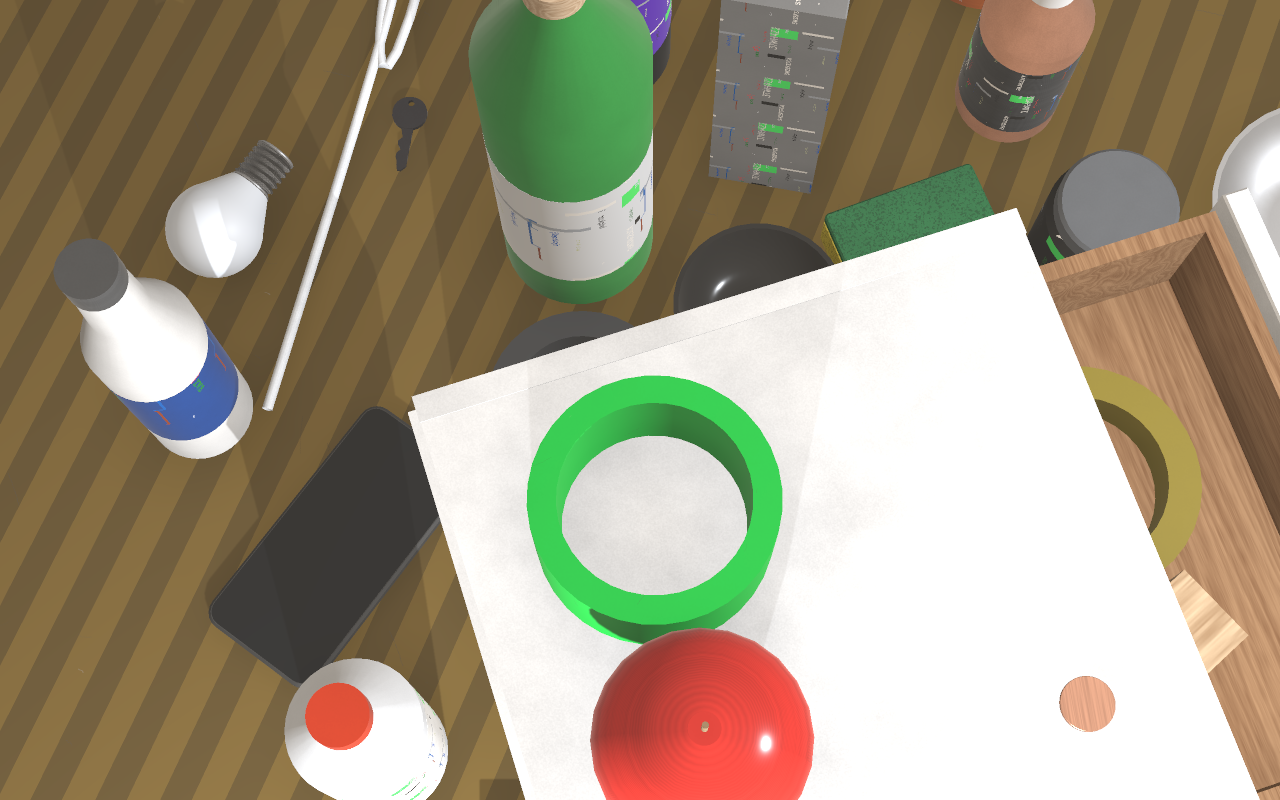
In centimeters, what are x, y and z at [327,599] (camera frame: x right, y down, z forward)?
(-17.4, 11.1, 104.7)

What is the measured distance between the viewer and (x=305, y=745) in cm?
90.0

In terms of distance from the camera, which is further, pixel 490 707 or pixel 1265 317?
pixel 490 707

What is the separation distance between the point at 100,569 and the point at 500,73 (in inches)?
15.53

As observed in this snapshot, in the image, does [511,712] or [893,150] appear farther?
[893,150]

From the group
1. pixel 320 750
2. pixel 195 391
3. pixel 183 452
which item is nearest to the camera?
pixel 320 750

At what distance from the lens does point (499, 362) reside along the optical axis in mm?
1069

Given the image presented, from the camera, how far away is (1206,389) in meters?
0.877

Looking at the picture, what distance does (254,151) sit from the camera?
109.9 centimetres

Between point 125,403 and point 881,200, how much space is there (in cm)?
43.8

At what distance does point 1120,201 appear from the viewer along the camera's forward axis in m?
1.015

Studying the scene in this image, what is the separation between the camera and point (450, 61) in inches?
45.25

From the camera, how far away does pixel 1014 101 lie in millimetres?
1079

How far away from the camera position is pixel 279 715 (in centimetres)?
103.7

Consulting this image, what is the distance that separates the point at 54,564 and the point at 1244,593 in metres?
0.641

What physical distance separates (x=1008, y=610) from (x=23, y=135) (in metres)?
0.691

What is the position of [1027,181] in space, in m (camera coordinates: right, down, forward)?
(0.232, -0.131, 1.125)
